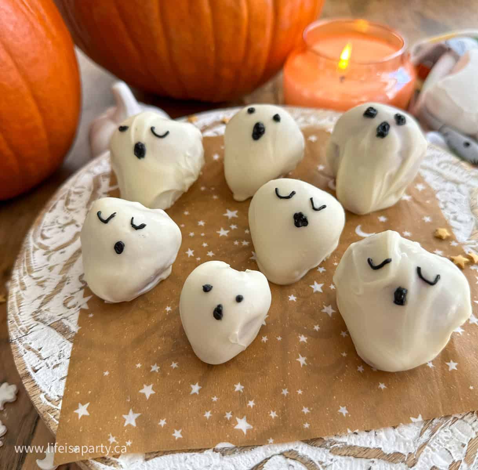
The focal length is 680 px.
(1) What's the minimum gripper opening that fits around the white ghost figurine at (399,300)? (in cm) Digits only.
Solution: 4.3
(2) Can you tell how far the orange candle in glass jar at (348,67) is from the camera? (in cm) Digits only.
Solution: 32.9
